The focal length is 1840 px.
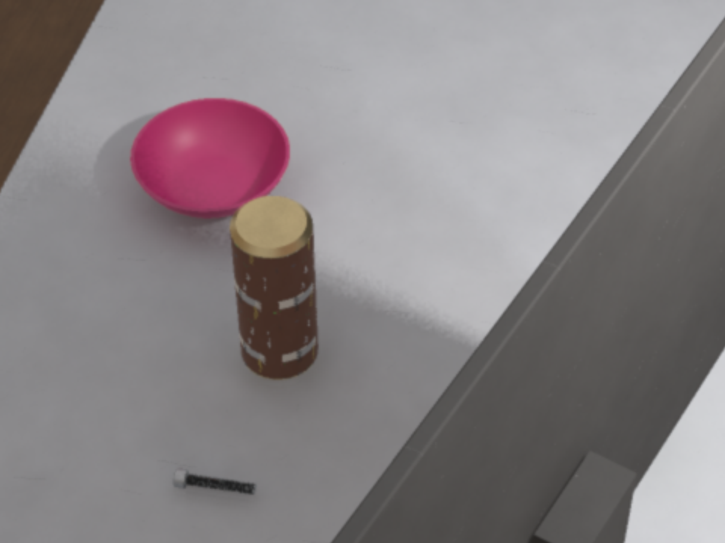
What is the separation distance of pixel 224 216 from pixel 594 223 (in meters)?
0.638

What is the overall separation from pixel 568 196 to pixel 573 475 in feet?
1.726

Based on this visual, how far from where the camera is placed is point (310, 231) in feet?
3.833

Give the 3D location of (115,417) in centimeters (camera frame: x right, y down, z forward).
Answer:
(-16.5, 9.7, 123.7)

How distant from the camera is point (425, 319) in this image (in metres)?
1.290

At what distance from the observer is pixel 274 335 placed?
1215mm

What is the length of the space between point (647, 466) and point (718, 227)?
6.50 inches

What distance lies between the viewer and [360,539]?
62.6 cm

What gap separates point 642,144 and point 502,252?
0.584 metres

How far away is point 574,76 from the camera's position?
4.761 ft

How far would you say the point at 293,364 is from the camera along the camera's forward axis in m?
1.242

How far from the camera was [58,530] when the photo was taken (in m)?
1.179

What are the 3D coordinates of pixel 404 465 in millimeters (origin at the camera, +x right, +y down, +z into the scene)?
(15, 68, 645)

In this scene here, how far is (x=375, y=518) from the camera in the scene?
632 mm

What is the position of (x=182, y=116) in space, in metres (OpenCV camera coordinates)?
(-0.136, -0.116, 1.388)

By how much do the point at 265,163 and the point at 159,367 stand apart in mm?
196

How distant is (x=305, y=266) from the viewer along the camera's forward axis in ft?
3.867
